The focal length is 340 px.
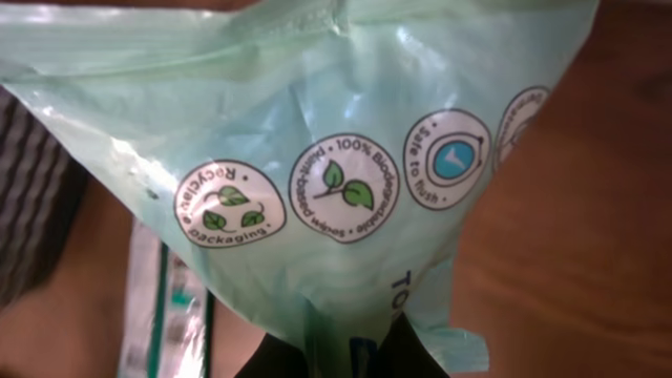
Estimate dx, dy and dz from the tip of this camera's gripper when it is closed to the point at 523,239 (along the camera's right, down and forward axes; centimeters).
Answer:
(20.1, 2.0, 26.3)

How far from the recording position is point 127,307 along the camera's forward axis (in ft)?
1.531

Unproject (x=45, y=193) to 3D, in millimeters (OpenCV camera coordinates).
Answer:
(-384, 8, 451)

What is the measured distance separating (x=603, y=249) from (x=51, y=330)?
2.379ft

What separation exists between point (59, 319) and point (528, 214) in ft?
2.142

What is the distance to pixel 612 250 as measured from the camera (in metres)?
0.336

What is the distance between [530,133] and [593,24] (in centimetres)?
13.3

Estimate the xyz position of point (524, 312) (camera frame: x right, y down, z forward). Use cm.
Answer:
(19.8, 12.9, 35.0)

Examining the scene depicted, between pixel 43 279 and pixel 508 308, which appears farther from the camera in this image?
pixel 43 279

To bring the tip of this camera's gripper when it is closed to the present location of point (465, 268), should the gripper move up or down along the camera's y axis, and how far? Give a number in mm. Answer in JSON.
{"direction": "down", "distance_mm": 53}

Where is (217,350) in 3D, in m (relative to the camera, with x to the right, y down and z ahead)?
(-0.147, 0.208, 0.433)

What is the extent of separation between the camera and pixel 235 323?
1.412ft

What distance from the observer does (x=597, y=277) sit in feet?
1.104

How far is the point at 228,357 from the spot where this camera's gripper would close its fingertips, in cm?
40.2

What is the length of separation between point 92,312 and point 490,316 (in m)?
0.532

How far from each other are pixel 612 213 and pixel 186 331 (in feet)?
1.624

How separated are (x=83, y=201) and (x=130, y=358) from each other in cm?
24.2

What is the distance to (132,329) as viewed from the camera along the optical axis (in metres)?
0.457

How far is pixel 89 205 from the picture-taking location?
510 millimetres

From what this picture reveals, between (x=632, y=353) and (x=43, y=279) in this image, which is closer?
(x=632, y=353)

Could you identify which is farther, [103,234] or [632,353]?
[103,234]

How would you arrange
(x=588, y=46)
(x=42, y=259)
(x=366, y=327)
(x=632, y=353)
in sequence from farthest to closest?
(x=42, y=259) > (x=588, y=46) > (x=632, y=353) > (x=366, y=327)

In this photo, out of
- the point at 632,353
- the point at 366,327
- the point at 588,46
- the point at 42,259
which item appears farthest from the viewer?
the point at 42,259

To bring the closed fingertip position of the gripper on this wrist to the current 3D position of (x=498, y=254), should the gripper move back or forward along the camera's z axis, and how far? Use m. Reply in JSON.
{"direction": "forward", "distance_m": 0.267}

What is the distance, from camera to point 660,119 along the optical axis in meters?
0.337

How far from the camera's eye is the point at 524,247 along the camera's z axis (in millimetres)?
356

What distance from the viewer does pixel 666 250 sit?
1.064 ft
